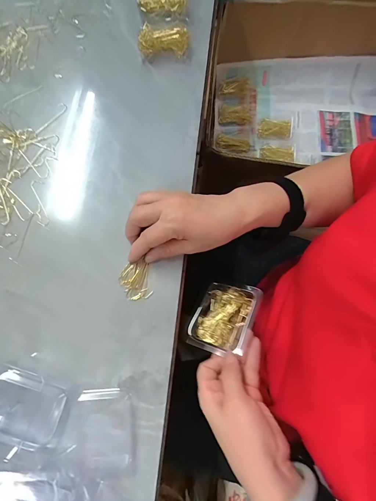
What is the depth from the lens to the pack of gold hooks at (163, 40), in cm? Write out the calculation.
Opposite edges: (137, 40), (189, 40)
Physical size across the view ~ 7.3 cm
Size in pixels = 189 - 137 = 52 px
Focal length ~ 280 px
Depth = focal length * physical size / size in pixels = 280 * 7.3 / 52 = 39.3 cm
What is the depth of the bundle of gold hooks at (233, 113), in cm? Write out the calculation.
Opposite edges: (217, 115), (253, 115)
Physical size across the view ~ 8.2 cm
Size in pixels = 253 - 217 = 36 px
Depth = focal length * physical size / size in pixels = 280 * 8.2 / 36 = 63.8 cm
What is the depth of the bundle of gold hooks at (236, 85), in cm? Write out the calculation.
Opposite edges: (218, 87), (250, 86)
Physical size across the view ~ 7.4 cm
Size in pixels = sqrt((250 - 218)**2 + (87 - 86)**2) = 32 px
Depth = focal length * physical size / size in pixels = 280 * 7.4 / 32 = 64.8 cm
